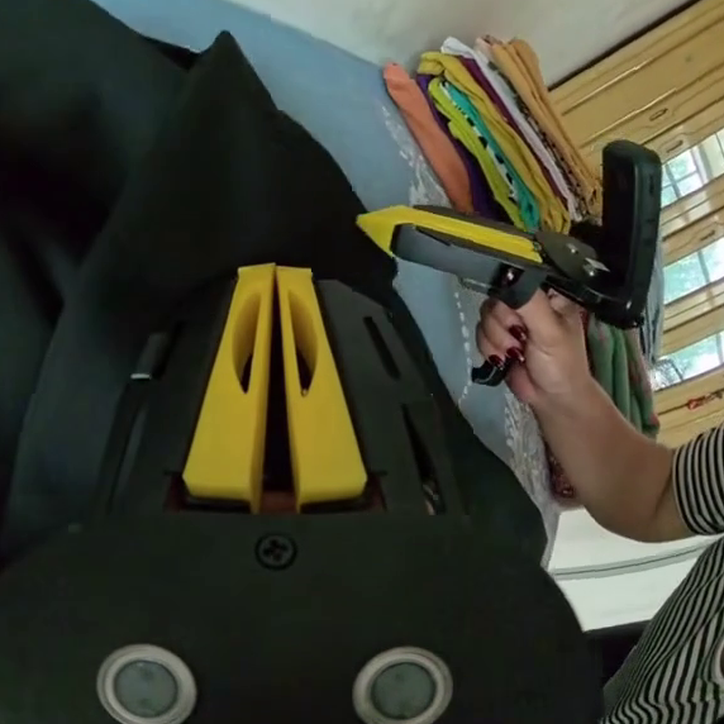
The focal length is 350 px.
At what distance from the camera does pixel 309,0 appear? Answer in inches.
14.2 in
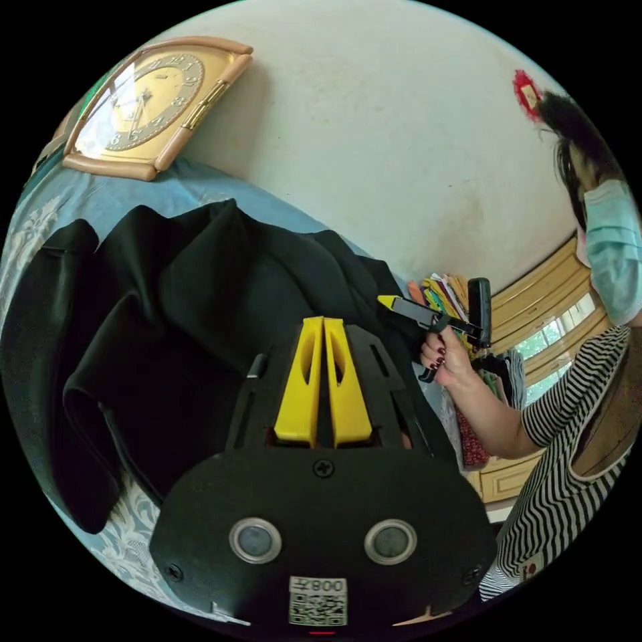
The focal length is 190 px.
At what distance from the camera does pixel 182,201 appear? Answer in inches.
13.2 in
